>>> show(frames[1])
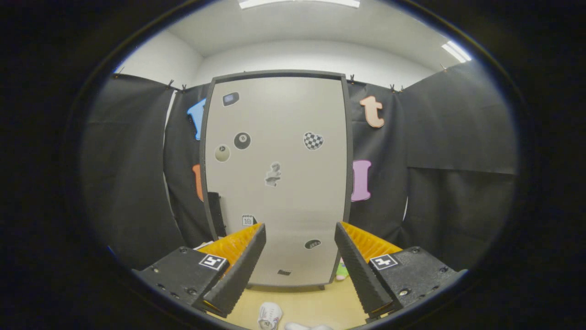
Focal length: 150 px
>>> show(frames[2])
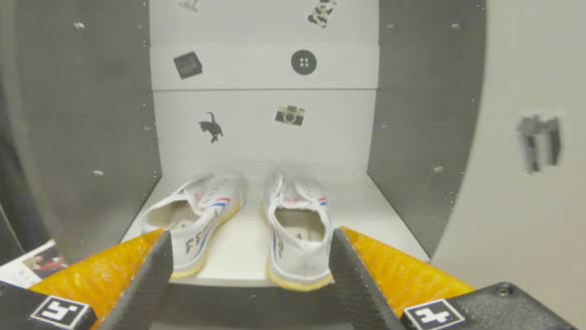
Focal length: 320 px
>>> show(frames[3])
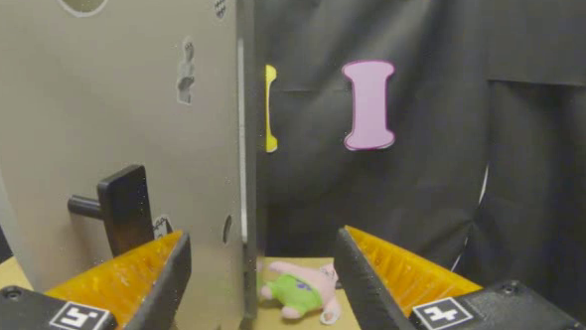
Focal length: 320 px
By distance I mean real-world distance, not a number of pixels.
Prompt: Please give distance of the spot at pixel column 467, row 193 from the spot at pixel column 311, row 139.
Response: Best guess: 63.3 cm.

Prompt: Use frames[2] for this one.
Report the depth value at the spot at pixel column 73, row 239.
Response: I'd say 26.4 cm.

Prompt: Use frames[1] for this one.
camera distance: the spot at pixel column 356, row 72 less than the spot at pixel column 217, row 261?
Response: no

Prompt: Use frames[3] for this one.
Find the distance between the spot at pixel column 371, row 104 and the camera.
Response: Somewhere near 97.6 cm.

